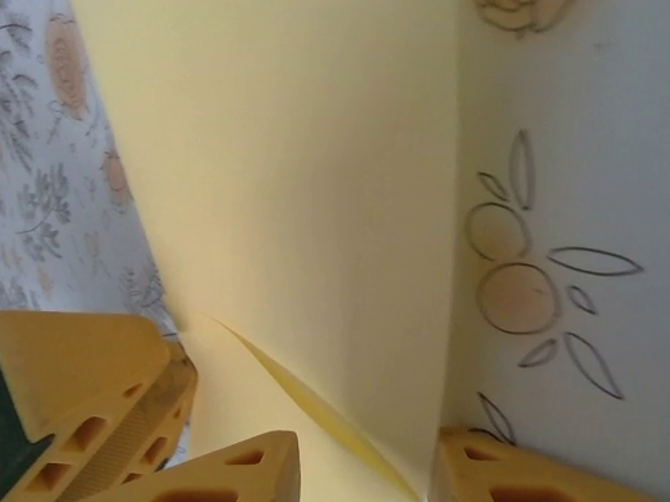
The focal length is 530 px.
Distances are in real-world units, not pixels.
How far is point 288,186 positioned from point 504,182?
0.045m

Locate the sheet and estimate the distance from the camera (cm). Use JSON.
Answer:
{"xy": [294, 172], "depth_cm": 9.9}

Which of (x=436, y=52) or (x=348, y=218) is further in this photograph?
(x=348, y=218)

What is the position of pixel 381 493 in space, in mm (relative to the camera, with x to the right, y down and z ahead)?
(10, 51, 109)

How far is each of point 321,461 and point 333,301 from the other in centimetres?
4.3

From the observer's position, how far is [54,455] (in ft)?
0.391

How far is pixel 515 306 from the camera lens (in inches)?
2.93

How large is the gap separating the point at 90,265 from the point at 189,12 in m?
0.133

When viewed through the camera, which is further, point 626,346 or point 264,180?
point 264,180

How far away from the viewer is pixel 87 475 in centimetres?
13.6

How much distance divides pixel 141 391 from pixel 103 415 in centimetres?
1.1

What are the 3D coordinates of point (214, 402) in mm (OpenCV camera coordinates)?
(-35, 45, 157)

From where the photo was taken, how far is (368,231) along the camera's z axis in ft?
0.296

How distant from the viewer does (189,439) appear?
18.4 centimetres

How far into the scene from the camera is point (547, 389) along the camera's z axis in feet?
0.244

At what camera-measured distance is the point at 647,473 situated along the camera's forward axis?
2.62 inches

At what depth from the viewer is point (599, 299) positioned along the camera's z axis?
6.5 centimetres

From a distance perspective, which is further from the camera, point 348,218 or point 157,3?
point 157,3
